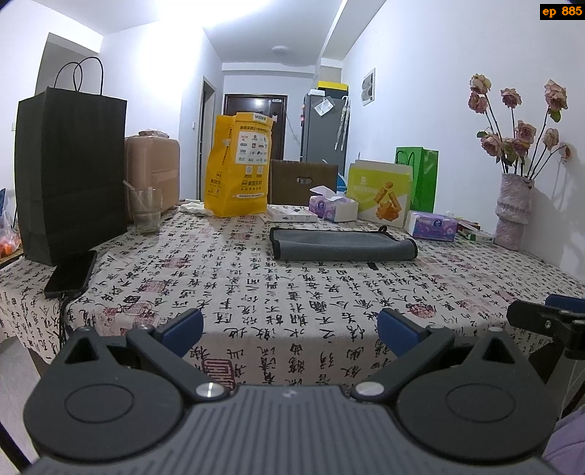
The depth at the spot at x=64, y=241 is 37.2cm.
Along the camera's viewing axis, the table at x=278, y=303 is 33.6cm out.
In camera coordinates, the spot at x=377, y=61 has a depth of 203.1cm.
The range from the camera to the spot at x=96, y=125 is 40.6cm.
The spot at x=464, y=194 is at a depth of 105.5cm.
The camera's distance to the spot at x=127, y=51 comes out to 224.2cm.
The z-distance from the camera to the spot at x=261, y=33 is 287.2cm.
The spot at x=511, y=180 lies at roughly 61.3cm from the camera.
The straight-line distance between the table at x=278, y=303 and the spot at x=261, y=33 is 388.3cm.
